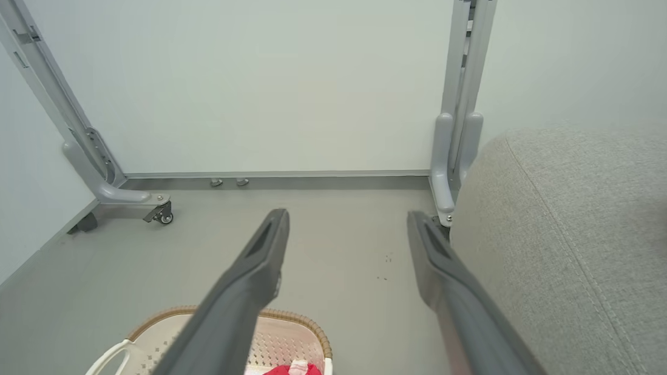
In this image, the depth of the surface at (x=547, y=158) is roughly 33.7 cm.
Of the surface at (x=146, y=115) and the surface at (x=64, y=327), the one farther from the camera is the surface at (x=146, y=115).
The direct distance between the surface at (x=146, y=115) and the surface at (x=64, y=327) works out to 52.6 cm.
